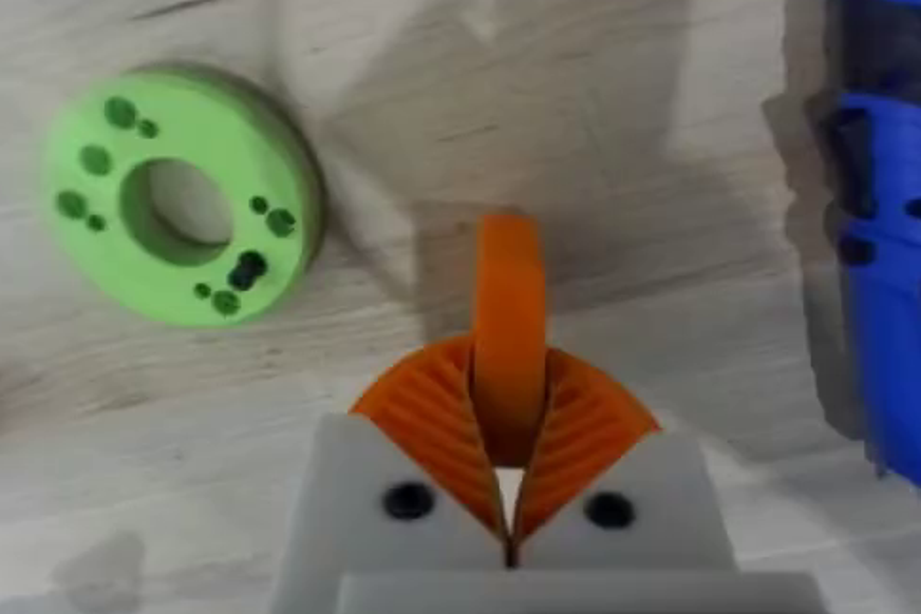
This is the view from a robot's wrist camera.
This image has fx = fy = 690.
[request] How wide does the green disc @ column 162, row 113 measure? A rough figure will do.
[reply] about 9cm
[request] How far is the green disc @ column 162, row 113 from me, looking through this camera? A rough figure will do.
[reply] about 22cm
